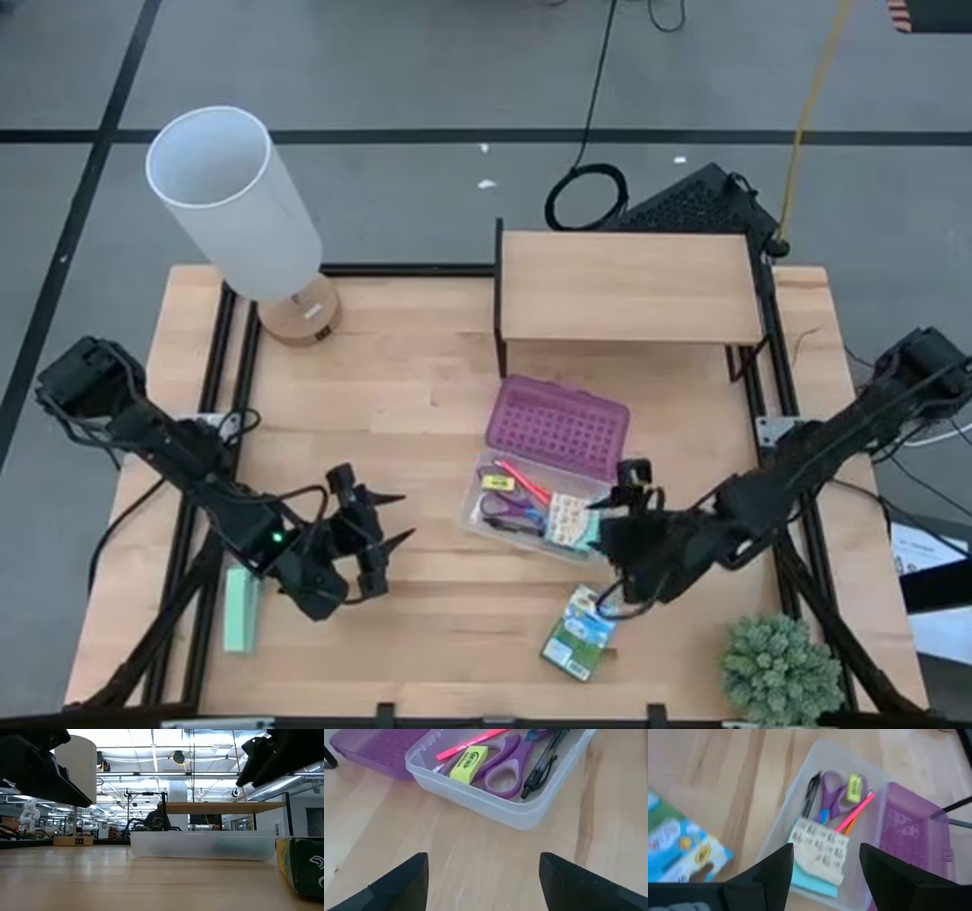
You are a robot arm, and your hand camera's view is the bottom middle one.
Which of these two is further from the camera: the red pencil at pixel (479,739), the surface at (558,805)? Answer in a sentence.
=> The red pencil at pixel (479,739) is further away.
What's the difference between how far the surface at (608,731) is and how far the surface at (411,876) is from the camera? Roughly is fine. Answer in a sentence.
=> My estimate is 0.19 metres.
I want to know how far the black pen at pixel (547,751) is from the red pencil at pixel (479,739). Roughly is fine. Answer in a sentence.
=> That's roughly 0.07 metres.
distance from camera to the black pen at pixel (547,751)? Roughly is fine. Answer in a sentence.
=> The black pen at pixel (547,751) sits about 0.25 metres away.
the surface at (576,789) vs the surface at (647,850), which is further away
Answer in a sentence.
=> That would be the surface at (576,789).
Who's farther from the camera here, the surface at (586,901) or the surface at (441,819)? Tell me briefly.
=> the surface at (441,819)
